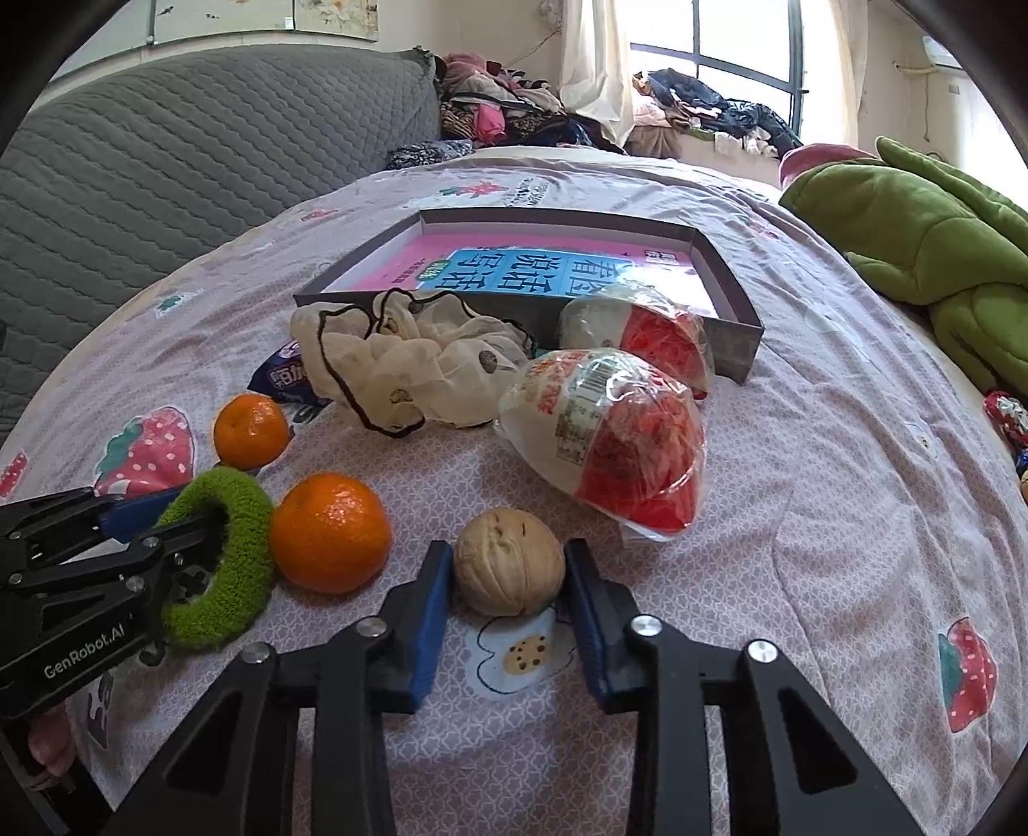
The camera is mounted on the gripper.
[INFO] the red snack bag near (608, 427) grip opening: 6 cm
